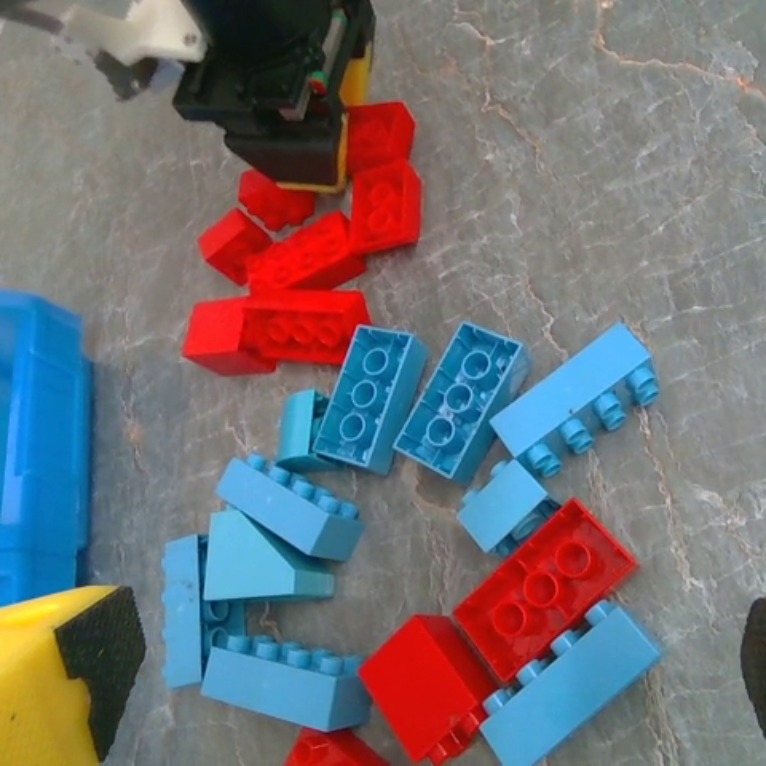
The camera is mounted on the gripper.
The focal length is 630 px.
> Suppose the image is rotated so its right edge becomes the top edge. Would the light blue brick at x=383, y=366 be below or above the red lego at x=572, y=562?
Below
> If this photo were cut into a left photo and a right photo, which one, left or right, would the red lego at x=572, y=562 mostly be missing from?
Left
> If the robot must leave behind whichever item appears nearer the bottom of the photo, which of the red lego at x=572, y=562 or the light blue brick at x=383, y=366 does it take?
The light blue brick
